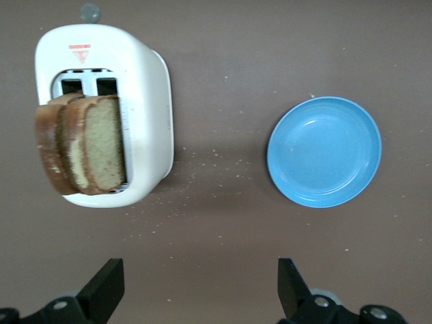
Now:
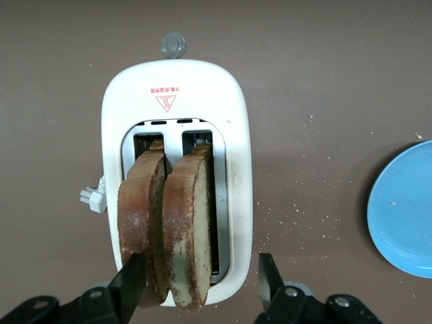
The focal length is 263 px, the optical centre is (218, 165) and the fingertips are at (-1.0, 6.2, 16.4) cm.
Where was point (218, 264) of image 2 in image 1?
[127, 177]
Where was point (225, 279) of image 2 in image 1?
[130, 186]
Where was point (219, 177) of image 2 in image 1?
[122, 112]
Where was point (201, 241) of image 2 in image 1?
[102, 152]
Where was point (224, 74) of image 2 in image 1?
[124, 36]
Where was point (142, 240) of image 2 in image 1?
[51, 141]
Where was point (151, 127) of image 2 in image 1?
[72, 74]
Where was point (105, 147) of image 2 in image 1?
[39, 89]
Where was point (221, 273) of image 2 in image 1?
[128, 183]
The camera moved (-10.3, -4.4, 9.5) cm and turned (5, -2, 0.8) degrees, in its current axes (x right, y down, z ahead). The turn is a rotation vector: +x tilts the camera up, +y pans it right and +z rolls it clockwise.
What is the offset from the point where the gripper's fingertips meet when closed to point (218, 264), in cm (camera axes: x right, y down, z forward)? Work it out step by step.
Same point in image 1: (127, 177)
Lens distortion: small
With the camera's turn undone = (127, 177) rotated by (-5, 2, -0.8) degrees = (137, 201)
Shift in x = 137 − 218 = -81 px
Pixels from centre = 137 − 218 = -81 px
Depth = (focal length × move right − pixels from centre × move ahead) / shift = (263 × (-10.3) − (-81) × 9.5) / (-81) = (-2708.9 − (-769.5)) / (-81) = -1939.4 / (-81) = 23.9 cm
Right of the camera ≈ 0.0 cm
Down from the camera ≈ 9.2 cm
Offset = (right, down, depth) − fingertips = (0.0, 9.2, 23.9) − (-1.0, 6.2, 16.4) = (1.0, 3.0, 7.5) cm
Between the fingers? no
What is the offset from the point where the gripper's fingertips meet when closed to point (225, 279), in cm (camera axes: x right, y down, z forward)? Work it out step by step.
Same point in image 1: (130, 186)
Lens distortion: small
With the camera's turn undone = (130, 186) rotated by (-5, 2, -0.8) degrees = (140, 210)
Shift in x = 140 − 225 = -85 px
Pixels from centre = 140 − 218 = -78 px
Depth = (focal length × move right − pixels from centre × move ahead) / shift = (263 × (-10.3) − (-78) × 9.5) / (-85) = (-2708.9 − (-741)) / (-85) = -1967.9 / (-85) = 23.2 cm
Right of the camera ≈ 0.7 cm
Down from the camera ≈ 10.2 cm
Offset = (right, down, depth) − fingertips = (0.7, 10.2, 23.2) − (-1.0, 6.2, 16.4) = (1.7, 4.0, 6.8) cm
Between the fingers? no
